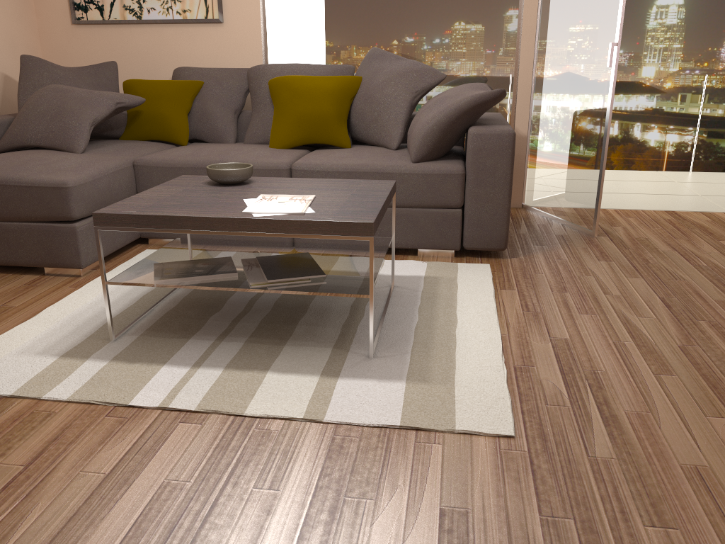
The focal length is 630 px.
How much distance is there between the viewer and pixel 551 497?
1698mm

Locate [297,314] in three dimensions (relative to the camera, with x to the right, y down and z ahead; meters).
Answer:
(-0.30, 0.20, 2.90)

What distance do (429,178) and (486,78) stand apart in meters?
1.63

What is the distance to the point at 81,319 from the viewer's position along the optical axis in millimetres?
2849

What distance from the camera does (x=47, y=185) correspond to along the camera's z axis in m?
3.27

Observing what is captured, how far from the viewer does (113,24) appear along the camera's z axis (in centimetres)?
504

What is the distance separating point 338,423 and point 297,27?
374 centimetres

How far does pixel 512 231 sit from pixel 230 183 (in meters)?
2.16

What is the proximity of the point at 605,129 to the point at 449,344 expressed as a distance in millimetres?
2179

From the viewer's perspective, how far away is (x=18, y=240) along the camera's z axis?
3.39 m

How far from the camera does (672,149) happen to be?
8116 mm

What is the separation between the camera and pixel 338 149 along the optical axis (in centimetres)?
417

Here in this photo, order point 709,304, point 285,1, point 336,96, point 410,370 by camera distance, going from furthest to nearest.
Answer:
1. point 285,1
2. point 336,96
3. point 709,304
4. point 410,370

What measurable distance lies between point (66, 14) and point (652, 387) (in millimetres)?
5093

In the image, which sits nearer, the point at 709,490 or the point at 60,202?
the point at 709,490

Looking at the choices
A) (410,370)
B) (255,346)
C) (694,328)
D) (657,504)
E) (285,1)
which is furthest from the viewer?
(285,1)

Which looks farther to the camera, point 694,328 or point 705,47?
point 705,47

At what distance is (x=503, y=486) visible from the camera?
174 centimetres

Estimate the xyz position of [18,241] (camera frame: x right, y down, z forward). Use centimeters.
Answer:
(-186, -16, 340)

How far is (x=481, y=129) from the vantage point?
11.5 feet

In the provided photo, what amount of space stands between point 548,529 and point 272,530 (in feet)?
2.28

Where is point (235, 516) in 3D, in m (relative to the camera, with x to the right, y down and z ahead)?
(-0.33, 0.63, 1.63)

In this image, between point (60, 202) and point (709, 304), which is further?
point (60, 202)
